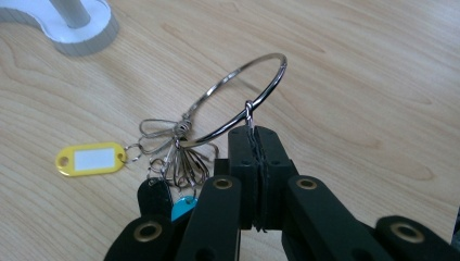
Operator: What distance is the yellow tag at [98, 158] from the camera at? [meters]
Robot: 0.168 meters
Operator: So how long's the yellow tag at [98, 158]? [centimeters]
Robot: 4.9 centimeters
